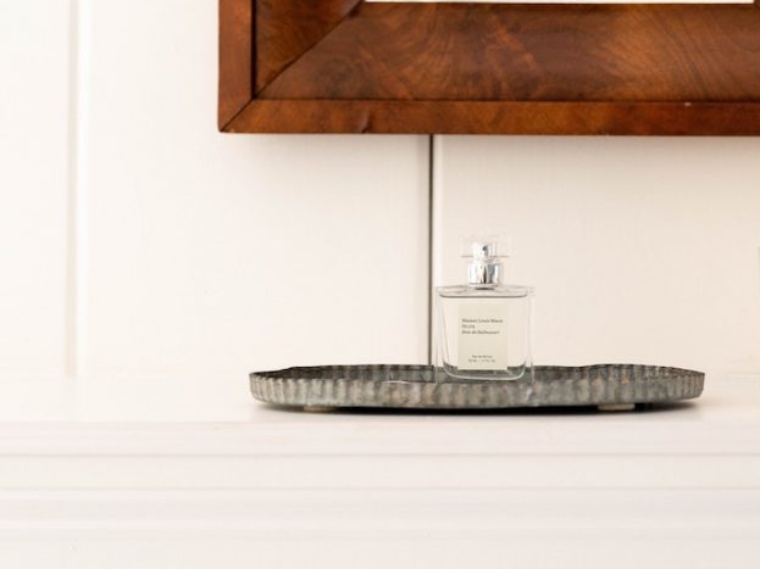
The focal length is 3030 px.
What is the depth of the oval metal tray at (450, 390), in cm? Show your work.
Edge pixels: (249, 387), (704, 387)
Real size: about 26.7 cm
Size in the image = 704 - 249 = 455 px
Distance = focal length * real size / size in the image = 3030 * 26.7 / 455 = 177.8 cm
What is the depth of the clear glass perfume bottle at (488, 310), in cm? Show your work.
Edge pixels: (483, 240), (483, 380)
Real size: about 8.5 cm
Size in the image = 380 - 240 = 140 px
Distance = focal length * real size / size in the image = 3030 * 8.5 / 140 = 184.0 cm
